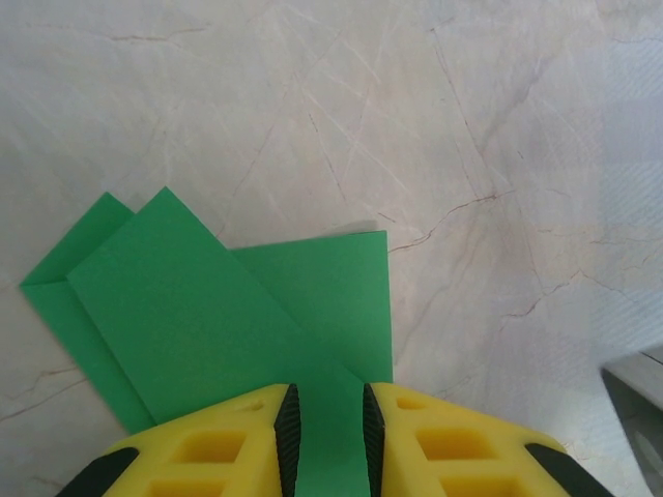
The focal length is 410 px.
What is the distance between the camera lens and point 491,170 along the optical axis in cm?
13.9

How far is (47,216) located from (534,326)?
16.9 centimetres

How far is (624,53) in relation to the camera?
203 millimetres

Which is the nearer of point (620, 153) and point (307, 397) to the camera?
point (307, 397)

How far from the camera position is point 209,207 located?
80 mm

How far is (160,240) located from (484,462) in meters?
0.06

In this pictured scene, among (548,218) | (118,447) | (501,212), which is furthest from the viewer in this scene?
(548,218)

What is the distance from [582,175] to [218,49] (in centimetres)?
17.4

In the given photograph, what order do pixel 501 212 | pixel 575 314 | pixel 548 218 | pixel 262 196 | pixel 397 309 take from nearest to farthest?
pixel 262 196 < pixel 397 309 < pixel 501 212 < pixel 548 218 < pixel 575 314

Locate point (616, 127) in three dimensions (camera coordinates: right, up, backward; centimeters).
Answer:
(14.9, 6.2, -20.5)

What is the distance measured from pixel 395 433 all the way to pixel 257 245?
4.6 cm

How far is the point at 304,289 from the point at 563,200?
0.14 m

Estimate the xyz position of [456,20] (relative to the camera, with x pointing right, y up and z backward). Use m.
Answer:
(0.040, 0.069, -0.122)

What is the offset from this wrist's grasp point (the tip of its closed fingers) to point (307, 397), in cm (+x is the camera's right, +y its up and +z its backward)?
(-0.5, 0.0, -0.5)

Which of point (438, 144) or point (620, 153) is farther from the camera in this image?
point (620, 153)

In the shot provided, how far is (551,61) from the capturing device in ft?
0.52

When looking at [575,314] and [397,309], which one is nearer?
[397,309]

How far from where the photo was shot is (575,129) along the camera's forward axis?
0.18 m

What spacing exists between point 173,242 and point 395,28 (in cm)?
8.0

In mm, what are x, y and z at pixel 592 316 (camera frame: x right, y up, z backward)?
(134, -34, -203)

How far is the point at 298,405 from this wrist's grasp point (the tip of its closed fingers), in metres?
0.007

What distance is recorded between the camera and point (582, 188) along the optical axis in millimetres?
185

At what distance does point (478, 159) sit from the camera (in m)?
0.13

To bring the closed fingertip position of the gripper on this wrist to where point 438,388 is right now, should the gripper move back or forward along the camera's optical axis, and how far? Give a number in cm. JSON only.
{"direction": "forward", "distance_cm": 3.7}

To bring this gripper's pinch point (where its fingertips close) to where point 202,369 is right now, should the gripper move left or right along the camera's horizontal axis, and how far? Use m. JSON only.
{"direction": "left", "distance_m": 0.026}

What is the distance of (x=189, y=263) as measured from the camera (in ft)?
0.26

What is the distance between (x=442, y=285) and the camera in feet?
0.42
